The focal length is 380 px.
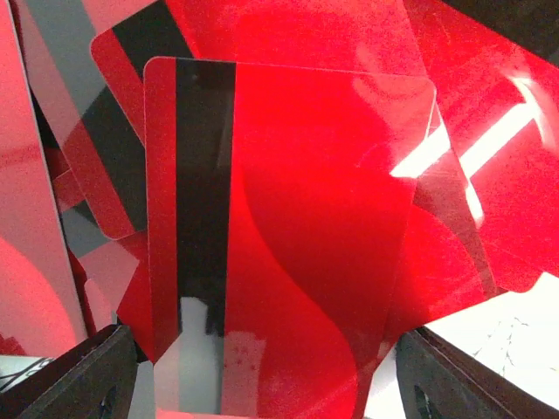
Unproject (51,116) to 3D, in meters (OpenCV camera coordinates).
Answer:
(-0.050, -0.020, 0.079)

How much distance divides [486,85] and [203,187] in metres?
0.06

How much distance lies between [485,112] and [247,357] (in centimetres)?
7.6

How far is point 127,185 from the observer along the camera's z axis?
81 millimetres

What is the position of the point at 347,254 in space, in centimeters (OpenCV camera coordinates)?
(1.5, 1.0, 8.4)

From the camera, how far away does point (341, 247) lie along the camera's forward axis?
0.274 feet

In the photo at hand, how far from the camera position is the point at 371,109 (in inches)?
2.94

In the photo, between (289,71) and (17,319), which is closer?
(289,71)

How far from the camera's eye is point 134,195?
0.268 feet

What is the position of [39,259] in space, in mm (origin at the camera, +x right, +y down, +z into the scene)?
(-59, 12, 90)

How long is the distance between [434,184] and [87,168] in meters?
0.07

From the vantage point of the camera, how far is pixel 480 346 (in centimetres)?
9.8

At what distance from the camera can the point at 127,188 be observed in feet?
0.27

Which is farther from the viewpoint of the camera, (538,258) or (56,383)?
(538,258)

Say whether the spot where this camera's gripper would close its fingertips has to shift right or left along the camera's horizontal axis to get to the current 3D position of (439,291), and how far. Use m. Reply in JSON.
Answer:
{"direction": "right", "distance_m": 0.041}

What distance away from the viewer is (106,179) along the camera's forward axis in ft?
0.27

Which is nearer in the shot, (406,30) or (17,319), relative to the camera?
(406,30)

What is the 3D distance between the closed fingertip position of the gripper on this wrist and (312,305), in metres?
0.02

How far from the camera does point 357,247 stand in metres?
0.08

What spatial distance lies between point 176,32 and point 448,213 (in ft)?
0.22

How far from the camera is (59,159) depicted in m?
0.08

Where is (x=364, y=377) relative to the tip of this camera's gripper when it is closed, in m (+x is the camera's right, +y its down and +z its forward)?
(0.024, 0.008, 0.001)

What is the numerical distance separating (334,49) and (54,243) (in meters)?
0.08
